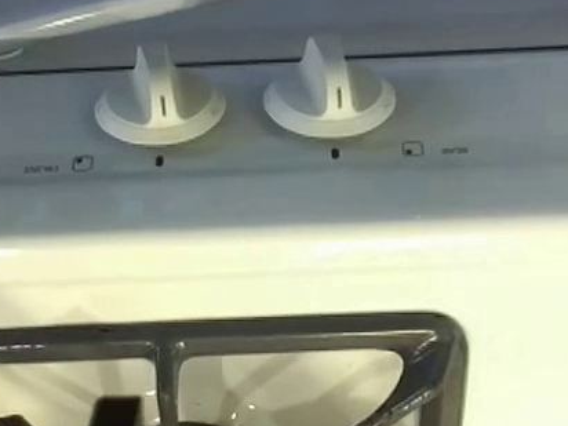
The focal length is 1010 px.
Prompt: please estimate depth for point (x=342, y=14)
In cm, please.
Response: 53.1 centimetres

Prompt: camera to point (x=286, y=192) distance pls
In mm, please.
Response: 420 millimetres

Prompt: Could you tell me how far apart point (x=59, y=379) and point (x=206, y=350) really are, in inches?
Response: 3.5 inches

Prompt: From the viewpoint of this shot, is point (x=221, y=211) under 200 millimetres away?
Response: no

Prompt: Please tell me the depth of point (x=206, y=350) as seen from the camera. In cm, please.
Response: 43.5 centimetres

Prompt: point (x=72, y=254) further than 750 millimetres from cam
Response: no

